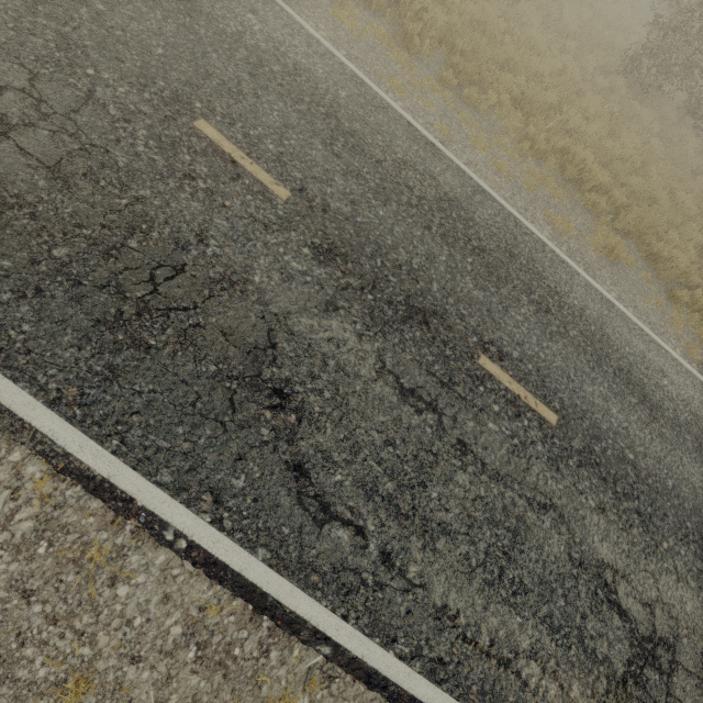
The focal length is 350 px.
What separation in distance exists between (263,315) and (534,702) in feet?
16.8

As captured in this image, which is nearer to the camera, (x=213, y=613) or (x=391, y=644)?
(x=213, y=613)

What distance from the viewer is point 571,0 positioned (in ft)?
42.3

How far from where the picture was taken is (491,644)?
12.4 feet

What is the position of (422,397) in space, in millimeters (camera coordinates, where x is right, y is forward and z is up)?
(898, 4453, -578)

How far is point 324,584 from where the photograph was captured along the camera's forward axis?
3.40m

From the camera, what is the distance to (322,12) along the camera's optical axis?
7.11 metres

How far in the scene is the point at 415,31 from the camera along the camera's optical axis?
25.0 ft

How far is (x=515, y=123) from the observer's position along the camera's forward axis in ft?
26.9

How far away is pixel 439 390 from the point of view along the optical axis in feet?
15.1

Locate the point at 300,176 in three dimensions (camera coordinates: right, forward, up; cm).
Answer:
(-72, 496, 247)

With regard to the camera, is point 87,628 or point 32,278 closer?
point 87,628

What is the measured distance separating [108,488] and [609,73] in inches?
707

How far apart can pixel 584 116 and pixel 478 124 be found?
4.90 m

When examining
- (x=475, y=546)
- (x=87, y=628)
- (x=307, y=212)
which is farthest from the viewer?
(x=307, y=212)

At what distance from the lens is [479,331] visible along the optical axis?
206 inches

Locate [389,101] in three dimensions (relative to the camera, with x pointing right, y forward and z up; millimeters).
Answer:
(715, 6633, 4716)

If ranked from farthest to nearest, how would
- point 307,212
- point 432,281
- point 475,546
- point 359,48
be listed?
point 359,48
point 432,281
point 307,212
point 475,546

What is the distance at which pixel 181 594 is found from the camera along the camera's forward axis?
3088 mm

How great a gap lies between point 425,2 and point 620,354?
8.75 meters

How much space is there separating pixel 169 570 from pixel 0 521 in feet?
4.53

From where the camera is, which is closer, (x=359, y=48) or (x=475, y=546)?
(x=475, y=546)

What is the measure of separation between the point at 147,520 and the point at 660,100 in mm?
18711
